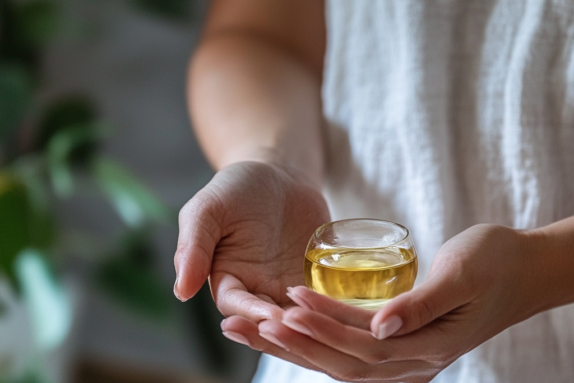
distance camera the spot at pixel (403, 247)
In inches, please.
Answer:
19.9 inches
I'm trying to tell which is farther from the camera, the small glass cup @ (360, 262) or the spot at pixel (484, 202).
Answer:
The spot at pixel (484, 202)
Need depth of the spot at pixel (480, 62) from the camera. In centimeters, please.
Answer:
59.0 centimeters
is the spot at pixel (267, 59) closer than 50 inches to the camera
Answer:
Yes
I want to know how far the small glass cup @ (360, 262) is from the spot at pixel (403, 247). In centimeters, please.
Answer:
2.8 centimeters
